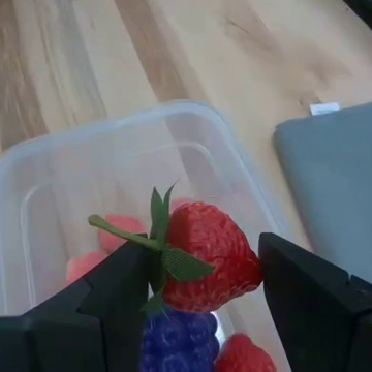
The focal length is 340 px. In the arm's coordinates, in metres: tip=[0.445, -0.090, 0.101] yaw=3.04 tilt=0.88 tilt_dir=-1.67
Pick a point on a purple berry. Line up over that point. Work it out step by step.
Purple berry: pixel (181, 346)
Going straight down, the gripper lands at: (206, 245)
Offset right in the picture ≈ -0.007 m
Offset up in the picture ≈ -0.026 m
Picture right, in the arm's axes = (cos(yaw), sin(yaw)) = (cos(3.04), sin(3.04)) = (-0.995, 0.101)
Picture up, in the arm's axes = (-sin(yaw), cos(yaw)) = (-0.101, -0.995)
Move = offset right × picture right + offset up × picture up = -0.007 × (-0.995, 0.101) + (-0.026) × (-0.101, -0.995) = (0.010, 0.025) m
Target = tip + move = (0.445, -0.090) + (0.010, 0.025) = (0.455, -0.065) m
Length of the move = √(0.010² + 0.025²) = 0.027 m
Lined up before moving (within 0.02 m)? 0.027 ≥ 0.02, so no
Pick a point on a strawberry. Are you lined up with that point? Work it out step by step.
Strawberry: pixel (203, 259)
Going straight down, the gripper lands at: (206, 245)
Offset right in the picture ≈ -0.002 m
Offset up in the picture ≈ -0.008 m
Picture right, in the arm's axes = (cos(yaw), sin(yaw)) = (cos(3.04), sin(3.04)) = (-0.995, 0.101)
Picture up, in the arm's axes = (-sin(yaw), cos(yaw)) = (-0.101, -0.995)
Move = offset right × picture right + offset up × picture up = -0.002 × (-0.995, 0.101) + (-0.008) × (-0.101, -0.995) = (0.003, 0.008) m
Target = tip + move = (0.445, -0.090) + (0.003, 0.008) = (0.448, -0.082) m
Length of the move = √(0.003² + 0.008²) = 0.009 m
Lined up (within 0.02 m)? 0.009 < 0.02, so yes
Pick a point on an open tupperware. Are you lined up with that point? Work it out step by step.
Open tupperware: pixel (38, 208)
Going straight down, the gripper lands at: (206, 245)
Offset right in the picture ≈ -0.108 m
Offset up in the picture ≈ 0.068 m
Picture right, in the arm's axes = (cos(yaw), sin(yaw)) = (cos(3.04), sin(3.04)) = (-0.995, 0.101)
Picture up, in the arm's axes = (-sin(yaw), cos(yaw)) = (-0.101, -0.995)
Move = offset right × picture right + offset up × picture up = -0.108 × (-0.995, 0.101) + 0.068 × (-0.101, -0.995) = (0.101, -0.079) m
Target = tip + move = (0.445, -0.090) + (0.101, -0.079) = (0.546, -0.169) m
Length of the move = √(0.101² + (-0.079)²) = 0.128 m
Lined up (within 0.02 m)? 0.128 ≥ 0.02, so no
